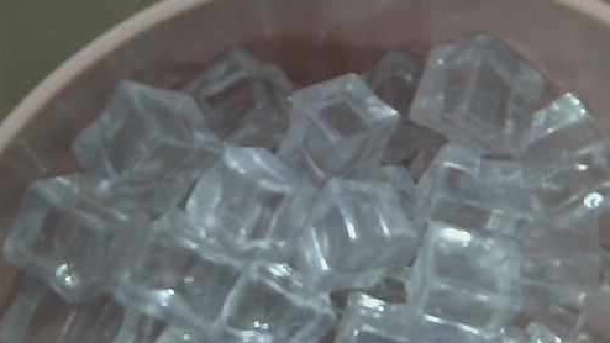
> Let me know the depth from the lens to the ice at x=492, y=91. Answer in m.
Roughly 0.145 m.
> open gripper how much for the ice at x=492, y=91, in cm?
Roughly 3.0 cm.
